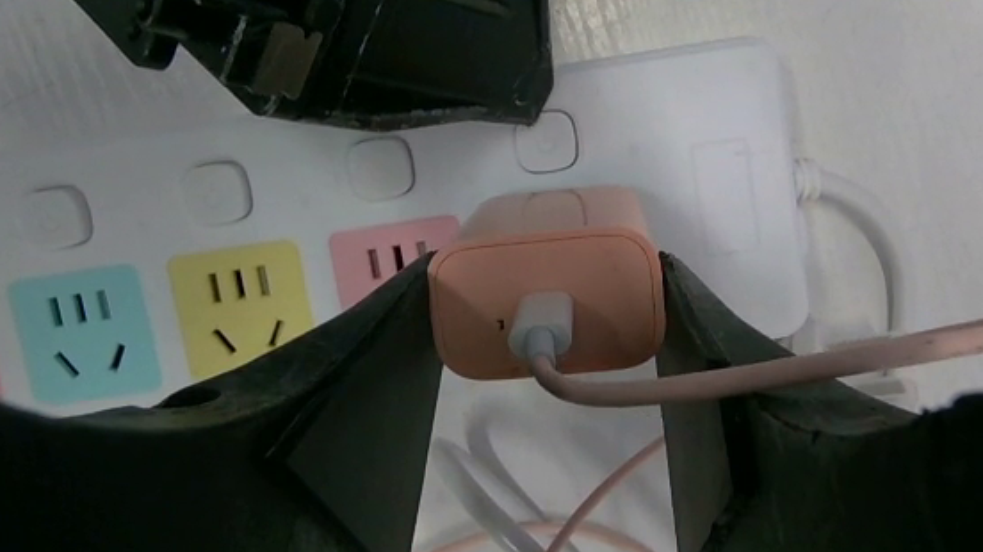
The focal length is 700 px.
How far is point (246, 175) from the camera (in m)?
0.173
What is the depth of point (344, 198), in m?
0.174
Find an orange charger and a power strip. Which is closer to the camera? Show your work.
Orange charger: at (583, 244), depth: about 12.3 cm
Power strip: at (159, 259), depth: about 17.5 cm
Compare the depths: 12.3 < 17.5
Closer to the camera: orange charger
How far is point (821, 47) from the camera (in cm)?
20.0
